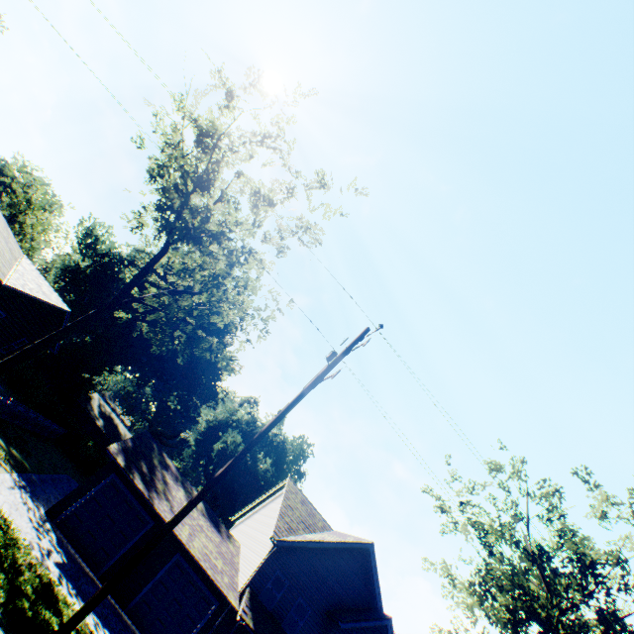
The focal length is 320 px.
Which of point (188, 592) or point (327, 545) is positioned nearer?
point (188, 592)

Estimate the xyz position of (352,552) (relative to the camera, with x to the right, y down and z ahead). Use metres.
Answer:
(2.32, 15.52, 20.91)

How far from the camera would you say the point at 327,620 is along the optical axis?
18766 millimetres

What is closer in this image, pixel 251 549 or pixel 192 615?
pixel 192 615

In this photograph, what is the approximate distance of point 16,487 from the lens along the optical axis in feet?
47.6

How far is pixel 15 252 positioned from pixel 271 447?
48.9m

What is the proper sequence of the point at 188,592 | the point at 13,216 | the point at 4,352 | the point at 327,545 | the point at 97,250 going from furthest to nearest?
the point at 13,216, the point at 97,250, the point at 4,352, the point at 327,545, the point at 188,592

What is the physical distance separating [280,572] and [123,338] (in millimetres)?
30999

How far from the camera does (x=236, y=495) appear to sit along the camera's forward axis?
4803 cm

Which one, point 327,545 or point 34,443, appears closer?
point 327,545

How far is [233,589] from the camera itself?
1716 centimetres

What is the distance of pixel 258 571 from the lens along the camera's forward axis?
59.9 ft

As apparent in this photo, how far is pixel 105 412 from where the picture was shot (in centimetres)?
4609

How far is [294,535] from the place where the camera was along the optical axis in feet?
68.6

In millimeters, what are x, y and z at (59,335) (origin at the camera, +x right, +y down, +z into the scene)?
(-11454, 817, 14125)

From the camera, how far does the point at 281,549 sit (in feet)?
63.1

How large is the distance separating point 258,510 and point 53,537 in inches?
588

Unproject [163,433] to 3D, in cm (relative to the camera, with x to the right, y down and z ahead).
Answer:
(-3748, 2850, 7762)

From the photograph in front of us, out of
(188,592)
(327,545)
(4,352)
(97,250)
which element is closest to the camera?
(188,592)

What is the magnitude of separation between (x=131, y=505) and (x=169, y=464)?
5.06 m

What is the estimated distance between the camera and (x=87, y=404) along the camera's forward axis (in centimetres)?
4316

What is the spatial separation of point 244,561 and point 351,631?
23.9 ft

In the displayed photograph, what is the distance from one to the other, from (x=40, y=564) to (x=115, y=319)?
102 feet
